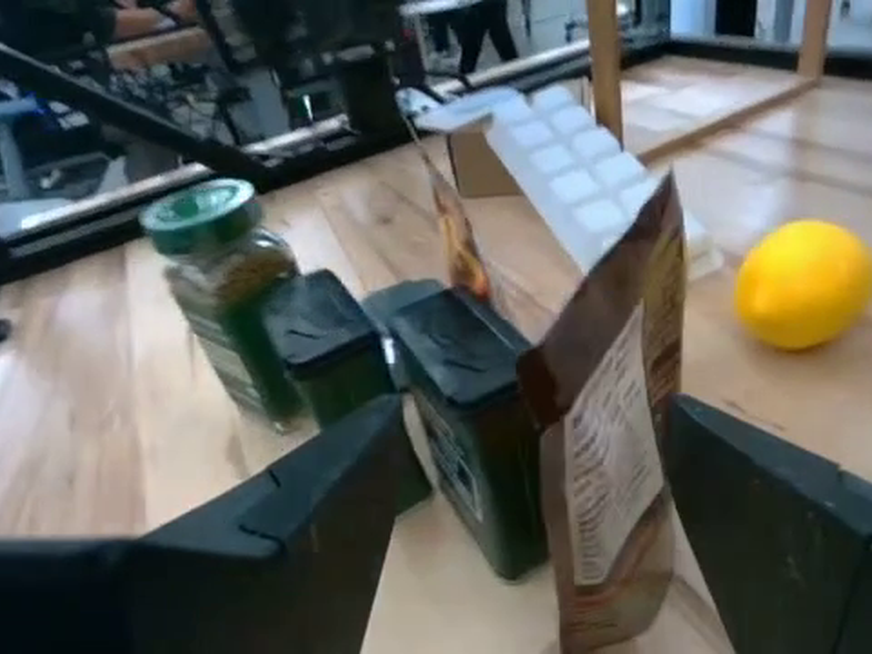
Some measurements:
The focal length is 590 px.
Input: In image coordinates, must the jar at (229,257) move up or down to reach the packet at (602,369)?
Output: Down
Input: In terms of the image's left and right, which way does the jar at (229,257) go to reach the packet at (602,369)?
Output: Right
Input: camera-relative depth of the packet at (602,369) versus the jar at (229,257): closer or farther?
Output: Closer
